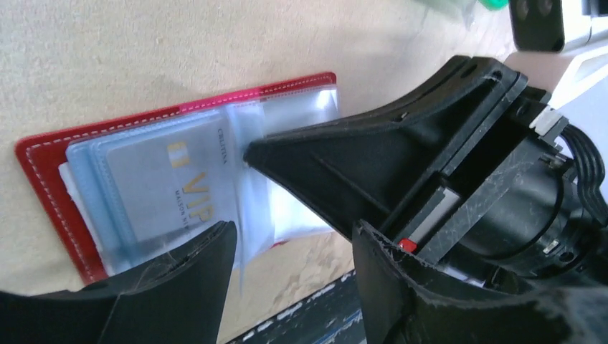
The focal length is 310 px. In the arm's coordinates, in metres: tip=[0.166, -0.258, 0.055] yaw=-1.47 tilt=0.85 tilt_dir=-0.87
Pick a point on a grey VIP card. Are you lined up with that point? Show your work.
Grey VIP card: pixel (171, 187)
Where the gripper would land if lowered vertically: (245, 198)
Offset right in the picture ≈ -0.038 m
Offset up in the picture ≈ 0.019 m
Picture right, in the arm's axes = (cos(yaw), sin(yaw)) = (cos(-1.47), sin(-1.47)) = (0.101, -0.995)
Picture up, in the arm's axes = (-sin(yaw), cos(yaw)) = (0.995, 0.101)
Move = offset right * picture right + offset up * picture up = -0.038 * (0.101, -0.995) + 0.019 * (0.995, 0.101) = (0.015, 0.040) m
Goal = tip + move = (0.166, -0.258) + (0.015, 0.040) = (0.181, -0.218) m
Length of the move = sqrt(0.015^2 + 0.040^2) = 0.043 m
Lined up (within 0.02 m)? 0.043 >= 0.02, so no
